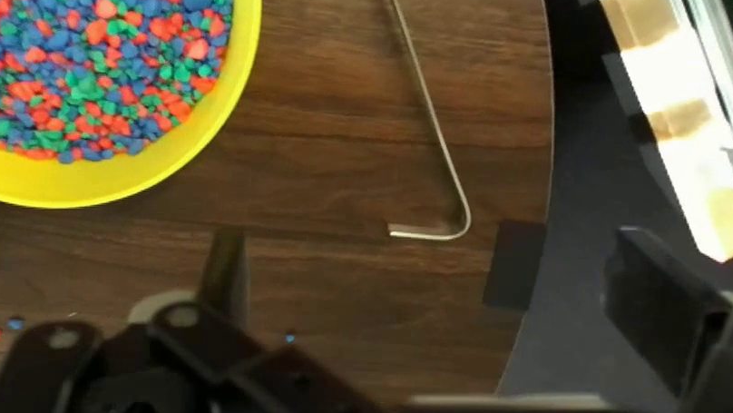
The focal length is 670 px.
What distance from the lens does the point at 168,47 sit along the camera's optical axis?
288 millimetres

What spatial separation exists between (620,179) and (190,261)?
524 mm

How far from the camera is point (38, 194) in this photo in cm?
27.4

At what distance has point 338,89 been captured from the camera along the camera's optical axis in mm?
342

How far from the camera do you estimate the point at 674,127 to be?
0.544 meters

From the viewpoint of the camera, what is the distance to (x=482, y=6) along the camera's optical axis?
340mm

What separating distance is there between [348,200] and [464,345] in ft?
0.354

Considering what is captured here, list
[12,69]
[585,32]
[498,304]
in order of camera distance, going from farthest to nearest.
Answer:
[585,32], [498,304], [12,69]

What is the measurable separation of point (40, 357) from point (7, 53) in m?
0.232

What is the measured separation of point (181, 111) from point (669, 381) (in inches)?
8.77

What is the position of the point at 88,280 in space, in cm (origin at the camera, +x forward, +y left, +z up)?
(35.0, 15.1, -4.0)

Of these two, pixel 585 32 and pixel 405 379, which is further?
pixel 585 32

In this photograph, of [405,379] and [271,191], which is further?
[405,379]

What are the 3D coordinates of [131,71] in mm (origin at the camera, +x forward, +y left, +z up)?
(286, 105, 60)

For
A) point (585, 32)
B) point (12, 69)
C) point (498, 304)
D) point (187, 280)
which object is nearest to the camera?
point (12, 69)

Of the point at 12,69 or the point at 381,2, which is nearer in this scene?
the point at 12,69

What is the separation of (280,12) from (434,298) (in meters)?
0.175

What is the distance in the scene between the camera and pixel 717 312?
0.434 feet

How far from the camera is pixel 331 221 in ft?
1.178

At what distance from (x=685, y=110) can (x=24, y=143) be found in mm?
469

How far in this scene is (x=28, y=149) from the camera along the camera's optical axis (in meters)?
0.289

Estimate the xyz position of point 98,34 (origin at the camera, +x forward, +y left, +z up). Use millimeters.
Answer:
(275, 116, 74)

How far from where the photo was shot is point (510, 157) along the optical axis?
0.362 m
